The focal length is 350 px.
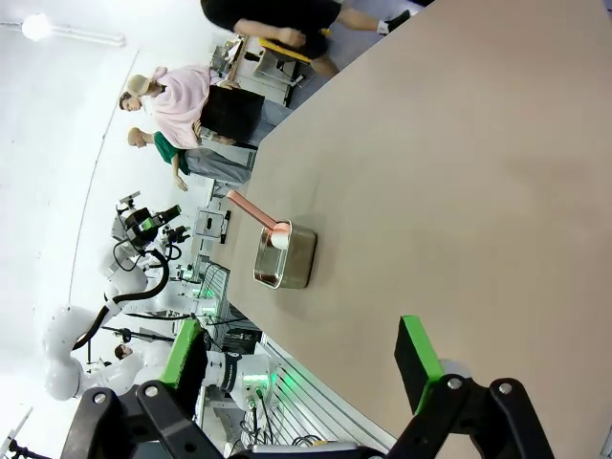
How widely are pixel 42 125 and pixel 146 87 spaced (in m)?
3.06

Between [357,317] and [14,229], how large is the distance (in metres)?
4.85

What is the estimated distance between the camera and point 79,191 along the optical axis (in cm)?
374.7

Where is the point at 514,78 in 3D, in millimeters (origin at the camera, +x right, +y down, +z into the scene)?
(213, -161, 285)

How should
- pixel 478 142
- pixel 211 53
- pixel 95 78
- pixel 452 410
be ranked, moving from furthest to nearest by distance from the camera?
pixel 211 53
pixel 95 78
pixel 478 142
pixel 452 410

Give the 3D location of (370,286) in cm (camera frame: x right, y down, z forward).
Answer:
(8.3, 6.6, 44.9)

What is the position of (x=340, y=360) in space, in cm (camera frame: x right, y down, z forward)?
(4.8, 17.6, 46.8)

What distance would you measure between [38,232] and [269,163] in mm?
4139

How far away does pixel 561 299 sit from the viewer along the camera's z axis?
21.2 cm

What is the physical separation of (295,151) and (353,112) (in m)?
0.28

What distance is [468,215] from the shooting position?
32.3 centimetres

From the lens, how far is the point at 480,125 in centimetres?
32.5

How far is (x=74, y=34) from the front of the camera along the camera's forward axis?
11.814ft

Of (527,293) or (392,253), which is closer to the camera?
(527,293)

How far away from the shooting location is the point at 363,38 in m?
2.41

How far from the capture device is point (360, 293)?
0.47 metres

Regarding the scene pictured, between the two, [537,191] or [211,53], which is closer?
[537,191]

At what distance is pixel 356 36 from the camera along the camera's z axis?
100.64 inches

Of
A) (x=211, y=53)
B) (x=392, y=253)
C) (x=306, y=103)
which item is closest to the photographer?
(x=392, y=253)

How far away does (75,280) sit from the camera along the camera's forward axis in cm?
370.7

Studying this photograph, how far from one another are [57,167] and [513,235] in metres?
4.86

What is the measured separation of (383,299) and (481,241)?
153mm

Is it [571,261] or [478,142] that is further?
[478,142]
